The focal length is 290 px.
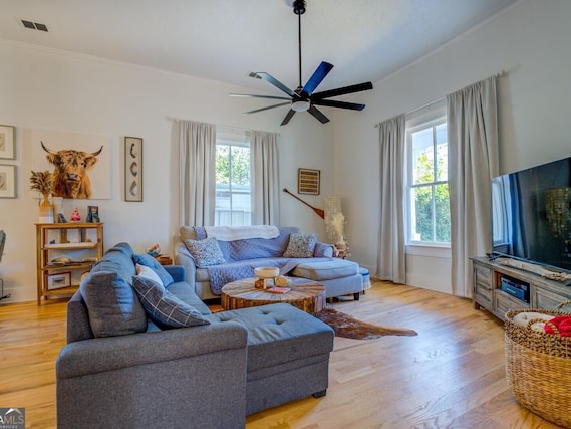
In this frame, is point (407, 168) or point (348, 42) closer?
point (348, 42)

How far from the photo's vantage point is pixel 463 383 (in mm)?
1866

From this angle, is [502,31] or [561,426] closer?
[561,426]

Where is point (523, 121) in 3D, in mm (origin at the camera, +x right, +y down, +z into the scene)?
(2551, -1002, 3123)

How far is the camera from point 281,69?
434cm

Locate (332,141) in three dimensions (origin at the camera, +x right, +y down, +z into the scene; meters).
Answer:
(0.95, -1.48, 5.84)

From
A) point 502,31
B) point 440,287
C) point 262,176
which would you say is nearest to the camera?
point 502,31

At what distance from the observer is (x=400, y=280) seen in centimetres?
447

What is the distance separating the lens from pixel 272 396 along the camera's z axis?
156cm

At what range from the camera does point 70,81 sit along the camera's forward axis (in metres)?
3.85

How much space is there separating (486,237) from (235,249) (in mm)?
3217

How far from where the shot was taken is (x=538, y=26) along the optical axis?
2985 millimetres

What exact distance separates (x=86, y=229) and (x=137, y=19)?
2.69m

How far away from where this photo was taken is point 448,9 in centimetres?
313

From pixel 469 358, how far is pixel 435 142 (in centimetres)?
301

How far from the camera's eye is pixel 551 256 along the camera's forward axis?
2.45 meters

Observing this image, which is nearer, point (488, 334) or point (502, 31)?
point (488, 334)

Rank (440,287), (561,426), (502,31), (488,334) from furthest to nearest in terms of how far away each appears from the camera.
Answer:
1. (440,287)
2. (502,31)
3. (488,334)
4. (561,426)

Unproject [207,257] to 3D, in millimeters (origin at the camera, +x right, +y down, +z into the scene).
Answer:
(-1004, 552, 3671)

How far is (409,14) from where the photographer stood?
3.17 metres

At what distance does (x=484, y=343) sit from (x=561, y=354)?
1.07 metres

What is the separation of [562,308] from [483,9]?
10.3ft

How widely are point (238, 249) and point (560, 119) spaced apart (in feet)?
12.8
